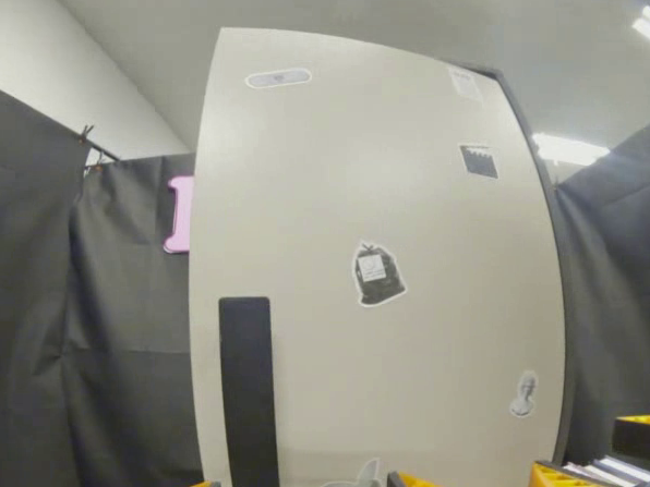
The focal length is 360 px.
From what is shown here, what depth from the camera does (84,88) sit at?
1607mm

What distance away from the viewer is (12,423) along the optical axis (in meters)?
0.484

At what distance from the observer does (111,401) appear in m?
0.722

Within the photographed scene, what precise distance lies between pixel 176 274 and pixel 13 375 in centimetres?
59.2

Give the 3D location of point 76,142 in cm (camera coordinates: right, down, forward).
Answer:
(-96.0, -51.8, 108.9)

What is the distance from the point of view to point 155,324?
86.6 centimetres

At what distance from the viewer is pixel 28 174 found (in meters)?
0.812

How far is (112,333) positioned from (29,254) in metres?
0.385

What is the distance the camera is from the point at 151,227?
40.59 inches

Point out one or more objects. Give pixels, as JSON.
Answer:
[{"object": "cabinet door", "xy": [376, 340]}, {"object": "dark vertical handle", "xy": [250, 397]}]

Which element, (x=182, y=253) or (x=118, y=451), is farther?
(x=182, y=253)

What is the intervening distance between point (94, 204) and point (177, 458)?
983 millimetres

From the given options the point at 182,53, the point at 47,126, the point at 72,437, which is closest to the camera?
the point at 72,437

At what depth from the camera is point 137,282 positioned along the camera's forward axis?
91.9 cm

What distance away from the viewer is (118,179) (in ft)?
3.669

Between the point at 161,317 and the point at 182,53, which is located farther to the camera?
the point at 182,53

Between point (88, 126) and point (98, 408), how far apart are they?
4.231 feet

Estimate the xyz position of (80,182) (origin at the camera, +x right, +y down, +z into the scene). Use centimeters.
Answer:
(-89.8, -30.7, 106.3)
